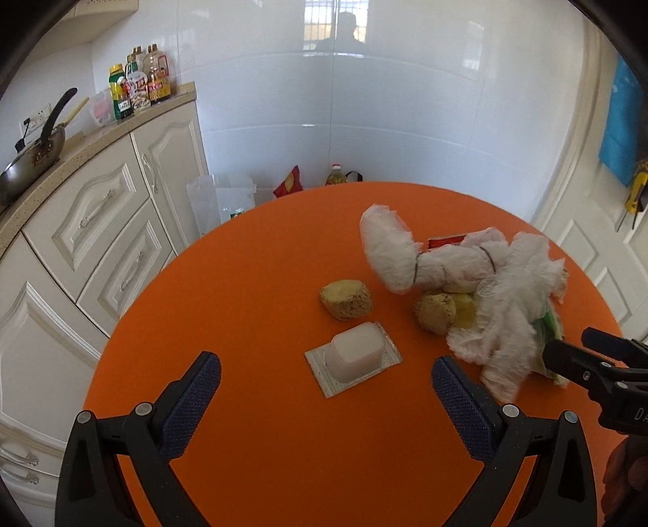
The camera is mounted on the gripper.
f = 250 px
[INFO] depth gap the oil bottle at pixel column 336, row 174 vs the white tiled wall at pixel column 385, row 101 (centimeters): 23.9
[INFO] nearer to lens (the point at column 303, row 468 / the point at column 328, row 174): point at column 303, row 468
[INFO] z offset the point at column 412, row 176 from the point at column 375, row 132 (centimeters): 12.7
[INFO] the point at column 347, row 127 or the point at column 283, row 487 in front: point at column 283, row 487
